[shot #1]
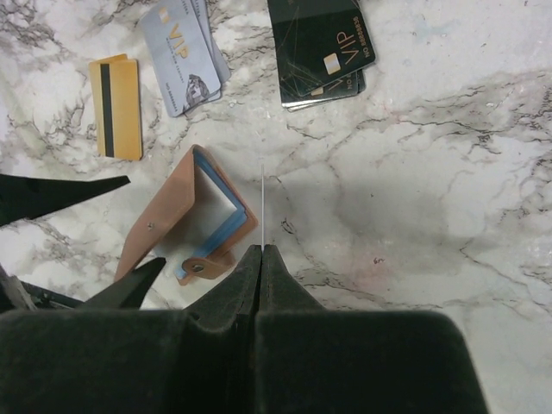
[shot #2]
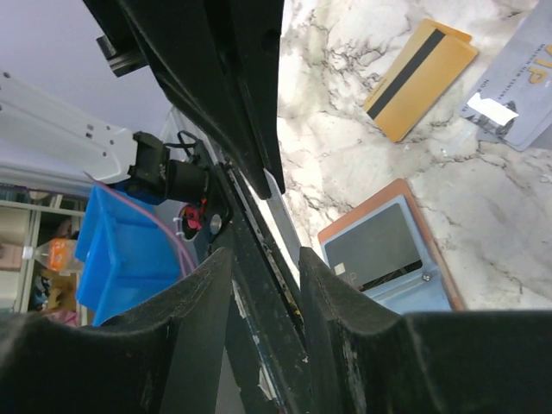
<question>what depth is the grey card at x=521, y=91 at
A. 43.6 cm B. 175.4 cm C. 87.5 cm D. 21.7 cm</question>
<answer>D</answer>
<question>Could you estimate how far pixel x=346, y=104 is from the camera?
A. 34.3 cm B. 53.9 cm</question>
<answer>A</answer>
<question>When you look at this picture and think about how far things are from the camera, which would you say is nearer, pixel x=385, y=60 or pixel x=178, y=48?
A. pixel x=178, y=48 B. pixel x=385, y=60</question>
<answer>A</answer>
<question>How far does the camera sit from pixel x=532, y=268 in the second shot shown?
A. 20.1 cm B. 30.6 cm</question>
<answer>A</answer>
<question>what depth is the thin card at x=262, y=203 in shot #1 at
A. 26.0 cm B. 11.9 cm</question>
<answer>A</answer>
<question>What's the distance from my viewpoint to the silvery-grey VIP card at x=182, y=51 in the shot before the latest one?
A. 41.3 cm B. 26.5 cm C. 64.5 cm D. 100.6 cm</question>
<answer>B</answer>
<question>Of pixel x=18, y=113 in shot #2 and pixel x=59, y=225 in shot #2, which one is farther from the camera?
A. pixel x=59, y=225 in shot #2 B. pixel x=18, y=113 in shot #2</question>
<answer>A</answer>
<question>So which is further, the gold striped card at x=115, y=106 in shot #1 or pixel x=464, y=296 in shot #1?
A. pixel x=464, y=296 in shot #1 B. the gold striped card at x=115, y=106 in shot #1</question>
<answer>B</answer>
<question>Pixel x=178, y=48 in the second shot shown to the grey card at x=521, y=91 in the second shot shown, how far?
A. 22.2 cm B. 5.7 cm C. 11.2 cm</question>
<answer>A</answer>
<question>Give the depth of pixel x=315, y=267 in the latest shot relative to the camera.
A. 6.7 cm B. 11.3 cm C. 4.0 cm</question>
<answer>B</answer>
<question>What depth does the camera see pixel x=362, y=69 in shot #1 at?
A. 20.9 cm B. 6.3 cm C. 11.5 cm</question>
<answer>A</answer>
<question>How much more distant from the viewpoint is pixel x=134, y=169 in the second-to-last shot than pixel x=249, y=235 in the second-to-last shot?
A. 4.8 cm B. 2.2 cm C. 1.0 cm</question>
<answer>A</answer>
